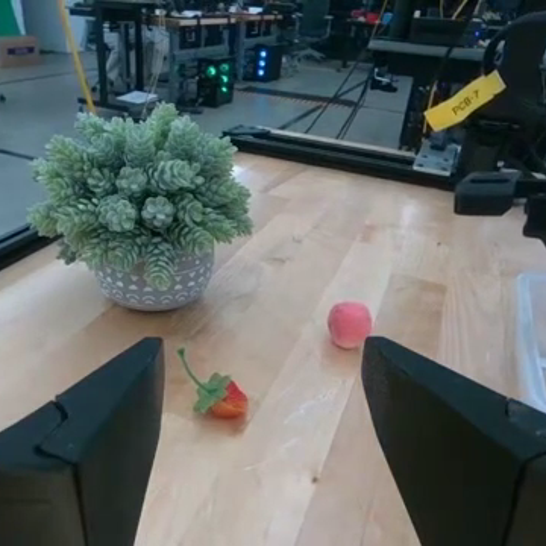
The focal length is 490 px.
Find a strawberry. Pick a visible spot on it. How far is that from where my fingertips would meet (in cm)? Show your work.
Where the fingertips would meet: pixel (269, 363), depth ≈ 11.0 cm
Strawberry: pixel (222, 401), depth ≈ 27.7 cm
Ahead = object depth - fingertip depth = 27.7 - 11.0 = 16.7 cm
Right of the fingertips ≈ -1.1 cm
Down from the fingertips ≈ 5.1 cm
Distance = √(ahead² + right² + down²) = √(16.7² + (-1.1)² + 5.1²) = 17.5 cm
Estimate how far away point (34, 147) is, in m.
3.14
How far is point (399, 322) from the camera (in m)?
0.38
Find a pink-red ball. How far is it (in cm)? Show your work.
Pixel: (349, 317)
Edges: (350, 302), (350, 348)
Size in the image = 348 - 302 = 46 px
Actual size ≈ 3.2 cm
Distance = focal length · actual size / size in the image = 490 · 3.2 / 46 = 34.1 cm
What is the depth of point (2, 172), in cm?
281.6
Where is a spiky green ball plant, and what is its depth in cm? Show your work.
Pixel: (144, 203)
Edges: (30, 212), (244, 187)
Size in the image = √((244 - 30)² + (212 - 187)²) = 215 px
Actual size ≈ 14.5 cm
Distance = focal length · actual size / size in the image = 490 · 14.5 / 215 = 33.0 cm
